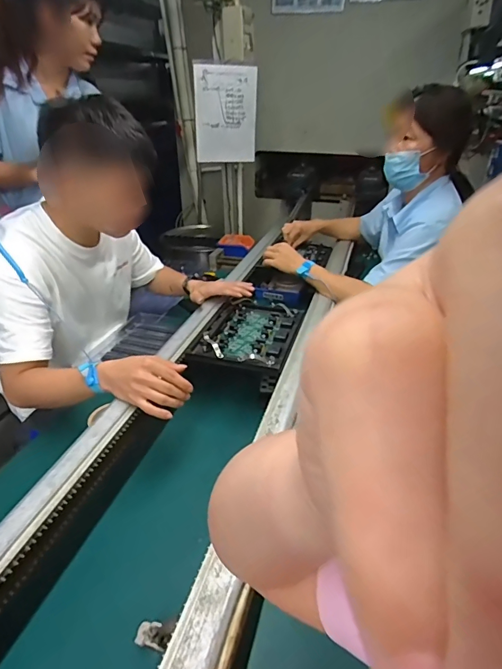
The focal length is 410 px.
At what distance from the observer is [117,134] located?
70.3 centimetres

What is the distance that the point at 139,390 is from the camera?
0.662m

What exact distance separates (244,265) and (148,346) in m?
0.367

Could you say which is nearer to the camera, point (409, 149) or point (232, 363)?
point (232, 363)

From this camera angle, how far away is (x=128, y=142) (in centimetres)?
71.8

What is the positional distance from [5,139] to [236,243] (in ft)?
2.376

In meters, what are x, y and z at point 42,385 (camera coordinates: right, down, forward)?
(-0.385, 0.094, 0.752)

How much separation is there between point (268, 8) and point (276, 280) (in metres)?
1.086

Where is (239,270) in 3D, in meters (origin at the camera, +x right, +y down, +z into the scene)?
(-0.033, -0.184, 1.165)

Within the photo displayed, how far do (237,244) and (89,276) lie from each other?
2.056 ft

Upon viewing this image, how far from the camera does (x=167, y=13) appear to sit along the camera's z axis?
1.556 meters

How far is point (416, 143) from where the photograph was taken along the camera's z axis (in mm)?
902

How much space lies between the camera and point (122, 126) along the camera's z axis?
0.712m

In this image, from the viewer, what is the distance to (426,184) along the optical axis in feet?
3.312

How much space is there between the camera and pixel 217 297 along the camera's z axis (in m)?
0.966

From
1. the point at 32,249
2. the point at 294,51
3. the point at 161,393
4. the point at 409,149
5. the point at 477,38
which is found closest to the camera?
the point at 161,393

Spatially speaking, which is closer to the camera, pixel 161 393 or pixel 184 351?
pixel 161 393

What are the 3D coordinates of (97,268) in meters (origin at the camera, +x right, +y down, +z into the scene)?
(-0.350, -0.150, 0.927)

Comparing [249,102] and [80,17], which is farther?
[249,102]

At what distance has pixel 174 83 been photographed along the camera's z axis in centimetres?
168.6

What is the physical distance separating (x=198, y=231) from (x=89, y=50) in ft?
2.703

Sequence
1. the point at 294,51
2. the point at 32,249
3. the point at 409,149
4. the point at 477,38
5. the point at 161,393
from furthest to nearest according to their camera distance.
the point at 294,51, the point at 477,38, the point at 409,149, the point at 32,249, the point at 161,393

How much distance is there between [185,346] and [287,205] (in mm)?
1177
